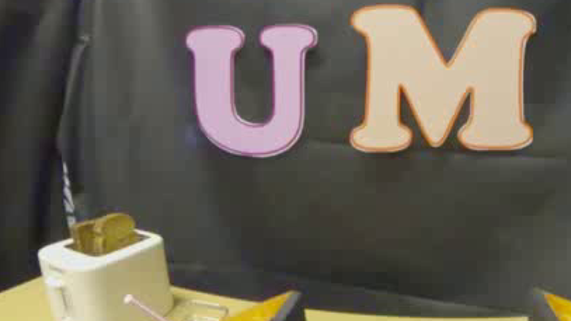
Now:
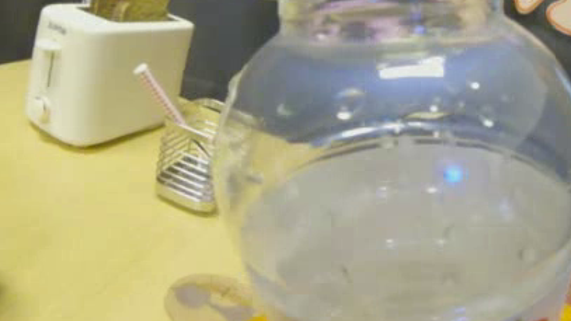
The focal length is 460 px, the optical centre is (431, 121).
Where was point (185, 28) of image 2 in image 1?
[156, 243]
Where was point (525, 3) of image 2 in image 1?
[435, 137]
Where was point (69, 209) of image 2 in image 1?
out of view
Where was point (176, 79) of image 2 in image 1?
[168, 280]
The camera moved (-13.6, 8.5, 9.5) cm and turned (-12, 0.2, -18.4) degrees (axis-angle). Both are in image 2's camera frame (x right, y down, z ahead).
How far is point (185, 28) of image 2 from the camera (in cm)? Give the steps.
In image 1: (156, 243)
Lens distortion: too large to triangulate
Estimated depth: about 55.8 cm
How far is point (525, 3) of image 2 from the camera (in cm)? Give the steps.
In image 1: (435, 137)
Lens distortion: too large to triangulate
Estimated depth: about 77.1 cm
